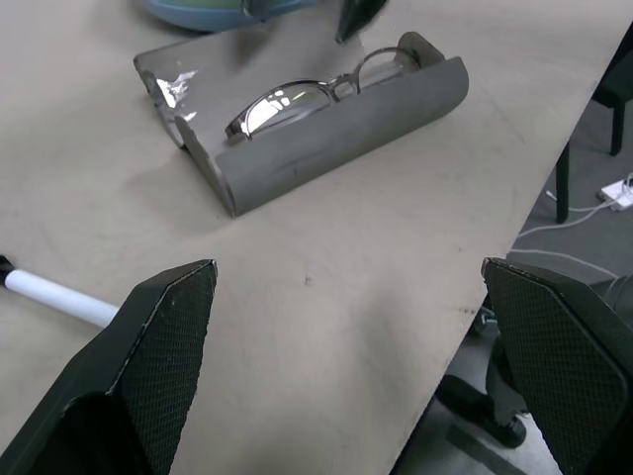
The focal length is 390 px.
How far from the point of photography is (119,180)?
0.205 meters

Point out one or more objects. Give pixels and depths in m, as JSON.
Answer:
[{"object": "case", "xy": [327, 128], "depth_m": 0.186}]

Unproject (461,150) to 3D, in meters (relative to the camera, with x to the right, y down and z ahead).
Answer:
(0.080, -0.049, 0.216)

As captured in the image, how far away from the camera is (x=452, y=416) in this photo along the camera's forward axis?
2.894 feet

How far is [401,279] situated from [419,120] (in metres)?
0.097

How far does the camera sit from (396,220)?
18.3 cm

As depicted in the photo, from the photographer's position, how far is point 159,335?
68mm

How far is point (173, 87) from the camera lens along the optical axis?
216mm

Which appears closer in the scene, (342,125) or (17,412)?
(17,412)

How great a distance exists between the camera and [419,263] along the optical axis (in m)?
0.167

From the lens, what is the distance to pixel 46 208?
193 mm

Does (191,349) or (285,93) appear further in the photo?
(285,93)

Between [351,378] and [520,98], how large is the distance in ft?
0.710

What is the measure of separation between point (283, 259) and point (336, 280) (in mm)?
25

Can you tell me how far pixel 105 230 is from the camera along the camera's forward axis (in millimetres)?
183

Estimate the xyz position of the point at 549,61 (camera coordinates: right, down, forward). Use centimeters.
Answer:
(17.0, -13.0, 28.3)

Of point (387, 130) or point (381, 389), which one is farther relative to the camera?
point (387, 130)
